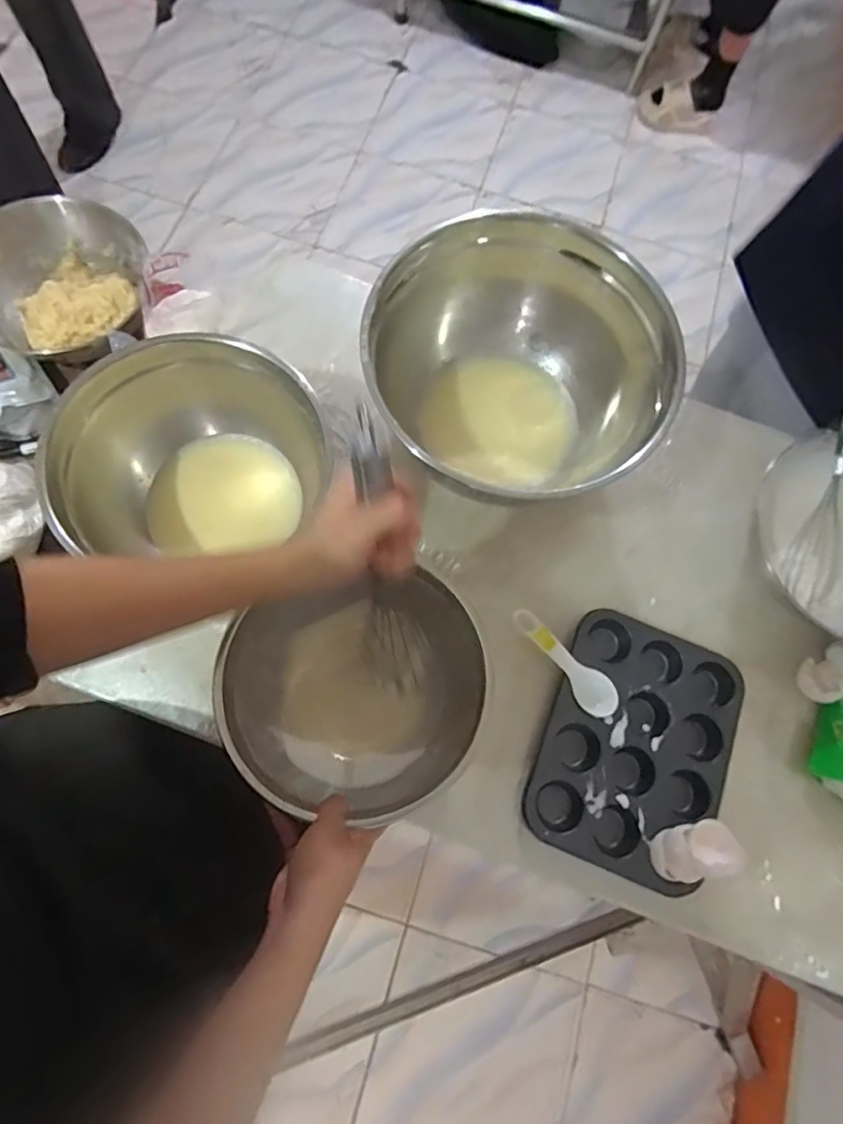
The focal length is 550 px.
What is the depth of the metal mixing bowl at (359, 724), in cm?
52.3
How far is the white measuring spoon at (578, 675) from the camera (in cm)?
59.4
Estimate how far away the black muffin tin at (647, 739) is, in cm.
58.3
